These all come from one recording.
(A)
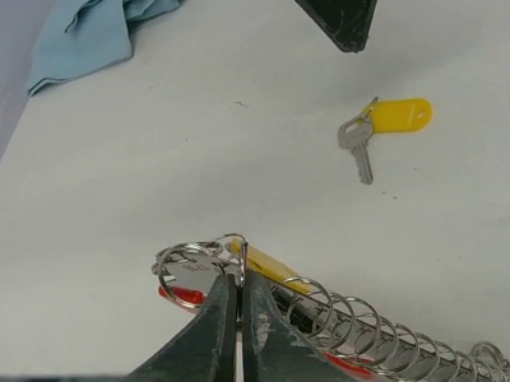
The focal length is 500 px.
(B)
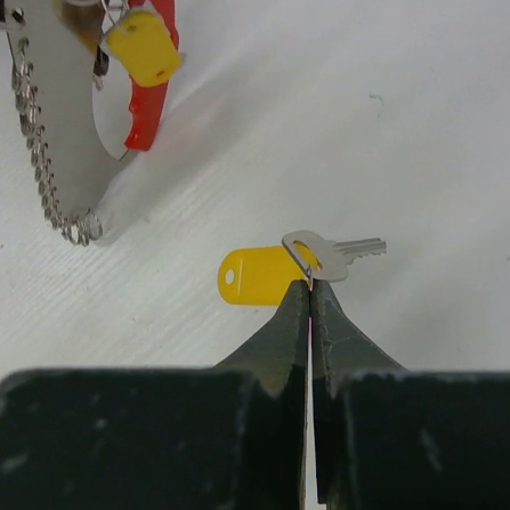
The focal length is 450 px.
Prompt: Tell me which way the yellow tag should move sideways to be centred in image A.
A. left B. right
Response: A

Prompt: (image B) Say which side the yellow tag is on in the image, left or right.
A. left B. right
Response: A

